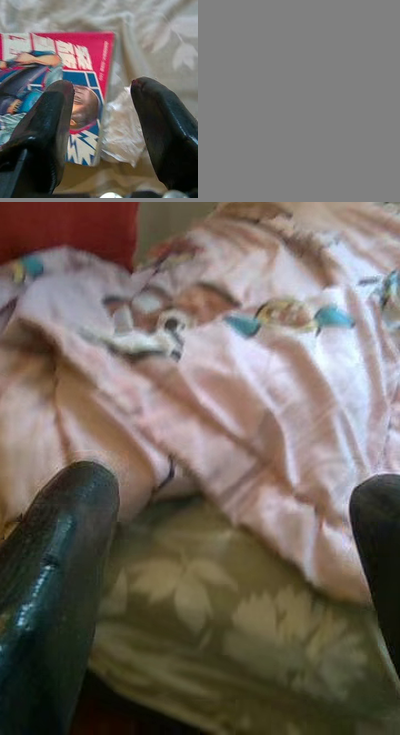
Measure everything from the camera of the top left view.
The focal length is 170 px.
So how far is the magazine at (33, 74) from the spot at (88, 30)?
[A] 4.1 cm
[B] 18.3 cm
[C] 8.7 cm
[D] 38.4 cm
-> C
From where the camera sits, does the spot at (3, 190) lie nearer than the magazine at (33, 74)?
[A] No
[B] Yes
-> B
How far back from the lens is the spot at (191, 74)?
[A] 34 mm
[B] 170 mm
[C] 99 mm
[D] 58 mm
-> B
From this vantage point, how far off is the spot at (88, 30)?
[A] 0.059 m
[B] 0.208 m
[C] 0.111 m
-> B
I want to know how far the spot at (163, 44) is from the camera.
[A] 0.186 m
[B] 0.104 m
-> A
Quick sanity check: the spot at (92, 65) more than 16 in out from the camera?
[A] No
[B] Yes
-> A
